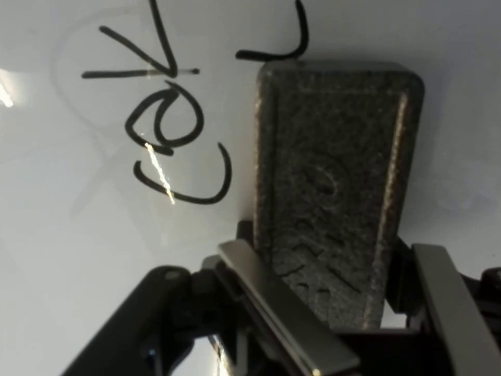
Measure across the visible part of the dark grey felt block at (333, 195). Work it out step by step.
Real size ≈ 4.8 cm
Endpoints: (256, 193), (403, 197)
Size in the image = sqrt((403 - 256)^2 + (197 - 193)^2) = 147 px
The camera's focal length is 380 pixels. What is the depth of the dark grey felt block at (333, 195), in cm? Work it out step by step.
Depth = focal length * real size / size in the image = 380 * 4.8 / 147 = 12.4 cm
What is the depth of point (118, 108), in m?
0.15
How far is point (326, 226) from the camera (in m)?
0.13
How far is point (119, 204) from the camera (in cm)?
16.4
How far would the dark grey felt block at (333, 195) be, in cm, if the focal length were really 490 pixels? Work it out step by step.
Depth = focal length * real size / size in the image = 490 * 4.8 / 147 = 16.0 cm
